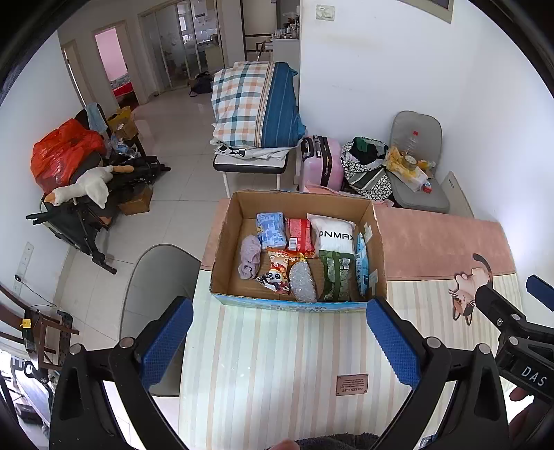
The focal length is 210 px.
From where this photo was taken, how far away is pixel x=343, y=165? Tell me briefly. Approximately 102.5 cm.
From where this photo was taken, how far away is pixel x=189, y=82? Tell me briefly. Approximately 284.0 cm.
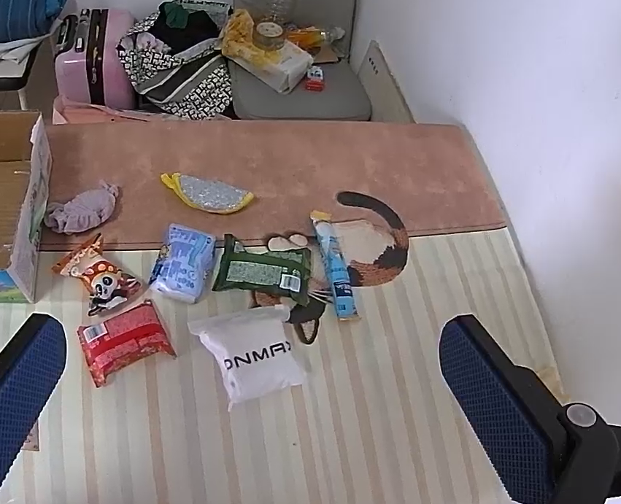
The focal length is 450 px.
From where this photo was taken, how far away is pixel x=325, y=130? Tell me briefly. Approximately 77.8 cm.
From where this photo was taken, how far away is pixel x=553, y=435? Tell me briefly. Approximately 7.4 cm.
